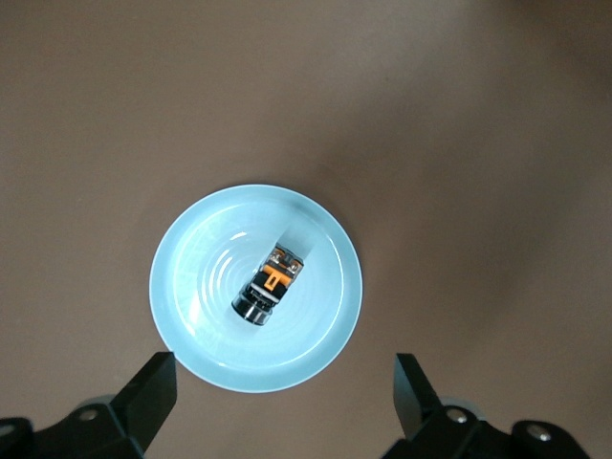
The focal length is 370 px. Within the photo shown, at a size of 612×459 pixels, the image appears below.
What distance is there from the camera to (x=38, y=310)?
1.087ft

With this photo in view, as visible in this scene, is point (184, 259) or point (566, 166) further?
point (566, 166)

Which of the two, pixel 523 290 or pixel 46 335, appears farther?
pixel 523 290

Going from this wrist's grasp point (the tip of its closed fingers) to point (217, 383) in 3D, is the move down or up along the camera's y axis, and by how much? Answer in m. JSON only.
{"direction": "down", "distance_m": 0.072}

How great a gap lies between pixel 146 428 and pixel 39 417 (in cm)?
30.7

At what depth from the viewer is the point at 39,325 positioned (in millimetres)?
332

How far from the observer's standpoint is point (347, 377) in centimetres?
35.7

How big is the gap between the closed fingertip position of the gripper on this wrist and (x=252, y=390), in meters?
0.191

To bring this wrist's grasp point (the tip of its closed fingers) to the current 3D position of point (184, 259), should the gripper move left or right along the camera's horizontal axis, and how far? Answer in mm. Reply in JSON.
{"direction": "left", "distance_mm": 101}

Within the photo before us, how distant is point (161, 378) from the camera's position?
136mm

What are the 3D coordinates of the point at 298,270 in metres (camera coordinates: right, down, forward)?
(-0.009, 0.031, 0.315)

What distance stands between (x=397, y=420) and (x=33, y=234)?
380 millimetres

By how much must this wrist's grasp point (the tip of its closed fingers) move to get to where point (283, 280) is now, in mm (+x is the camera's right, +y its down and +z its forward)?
(-11, -23, 143)

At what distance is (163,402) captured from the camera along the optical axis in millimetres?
138

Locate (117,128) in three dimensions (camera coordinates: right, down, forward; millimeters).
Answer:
(-168, -92, 323)

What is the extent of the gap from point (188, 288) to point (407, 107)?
0.846ft

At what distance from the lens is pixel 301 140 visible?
335 millimetres

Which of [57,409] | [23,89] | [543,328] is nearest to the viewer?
[23,89]

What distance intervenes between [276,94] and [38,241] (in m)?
0.249

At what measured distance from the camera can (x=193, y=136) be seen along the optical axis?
0.328 metres

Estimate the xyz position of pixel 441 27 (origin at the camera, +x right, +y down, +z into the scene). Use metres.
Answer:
(0.121, -0.188, 0.335)

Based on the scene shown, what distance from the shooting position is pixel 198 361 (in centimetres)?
33.2

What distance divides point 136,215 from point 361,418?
287 millimetres

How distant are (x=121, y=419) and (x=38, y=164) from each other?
300 mm

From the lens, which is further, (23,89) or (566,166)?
(566,166)

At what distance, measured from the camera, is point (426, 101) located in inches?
13.37

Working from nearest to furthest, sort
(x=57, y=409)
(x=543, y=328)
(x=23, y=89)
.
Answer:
(x=23, y=89) → (x=57, y=409) → (x=543, y=328)
